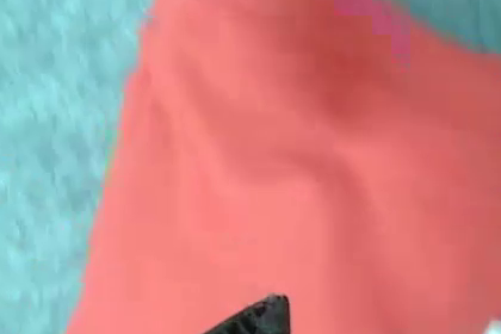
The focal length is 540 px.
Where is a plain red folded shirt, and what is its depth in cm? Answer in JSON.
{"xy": [328, 212], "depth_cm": 20.1}
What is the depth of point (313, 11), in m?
0.186
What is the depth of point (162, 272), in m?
0.223
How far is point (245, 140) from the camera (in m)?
0.200
